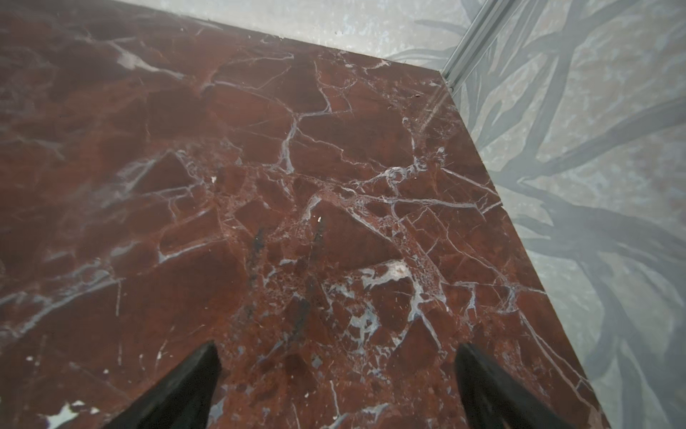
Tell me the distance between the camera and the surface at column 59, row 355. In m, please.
0.142 m.
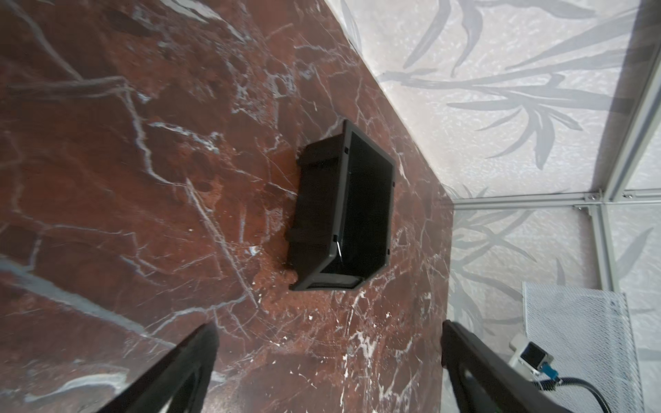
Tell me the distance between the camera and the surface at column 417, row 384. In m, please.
0.553 m.
